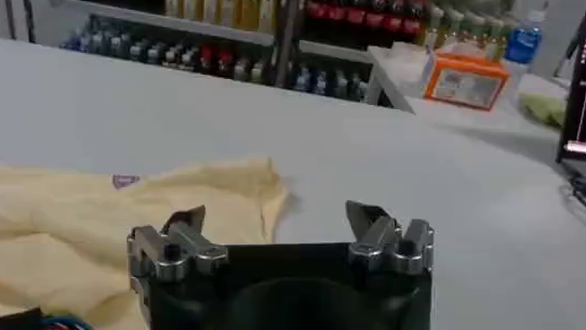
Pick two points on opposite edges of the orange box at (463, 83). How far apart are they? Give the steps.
Actual size ≈ 10.2 cm
Edges: (459, 104), (469, 56)
Apparent size = √((469 − 459)² + (104 − 56)²) = 49 px
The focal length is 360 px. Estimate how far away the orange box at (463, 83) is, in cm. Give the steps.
Depth = focal length × actual size ÷ apparent size = 360 × 10.2 ÷ 49 = 74.9 cm
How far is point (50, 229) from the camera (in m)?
0.295
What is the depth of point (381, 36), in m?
1.354
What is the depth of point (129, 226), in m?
0.311
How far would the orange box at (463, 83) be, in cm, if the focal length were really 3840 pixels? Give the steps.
Depth = focal length × actual size ÷ apparent size = 3840 × 10.2 ÷ 49 = 799.3 cm
